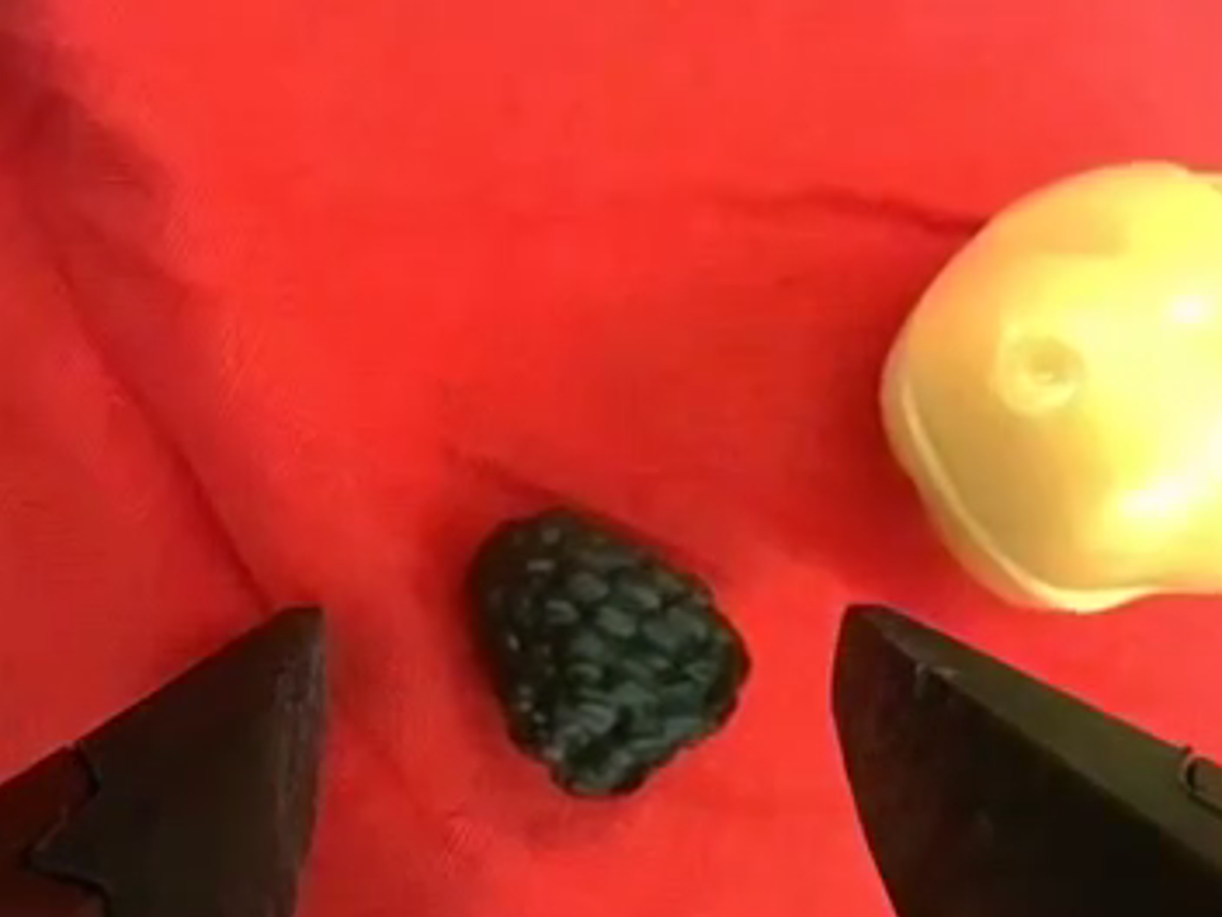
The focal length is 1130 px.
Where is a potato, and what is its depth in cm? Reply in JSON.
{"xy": [1164, 383], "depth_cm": 10.3}
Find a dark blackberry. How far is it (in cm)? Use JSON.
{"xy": [609, 647], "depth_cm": 11.3}
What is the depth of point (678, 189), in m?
0.13
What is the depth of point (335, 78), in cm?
11.8
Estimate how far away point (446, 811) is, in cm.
11.5
